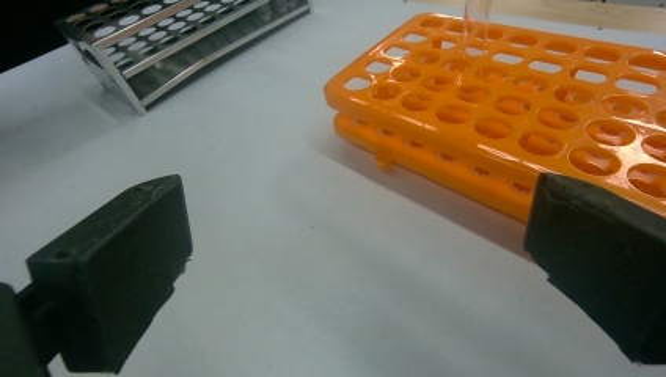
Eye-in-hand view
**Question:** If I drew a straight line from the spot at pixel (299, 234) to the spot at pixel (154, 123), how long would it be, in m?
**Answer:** 0.203

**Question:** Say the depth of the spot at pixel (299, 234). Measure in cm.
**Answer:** 20.9

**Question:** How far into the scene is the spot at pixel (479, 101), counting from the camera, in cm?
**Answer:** 19.2

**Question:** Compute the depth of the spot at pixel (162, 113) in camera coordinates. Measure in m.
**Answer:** 0.326

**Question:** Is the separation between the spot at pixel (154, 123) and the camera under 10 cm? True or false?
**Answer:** false

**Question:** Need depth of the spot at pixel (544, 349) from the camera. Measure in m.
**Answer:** 0.147

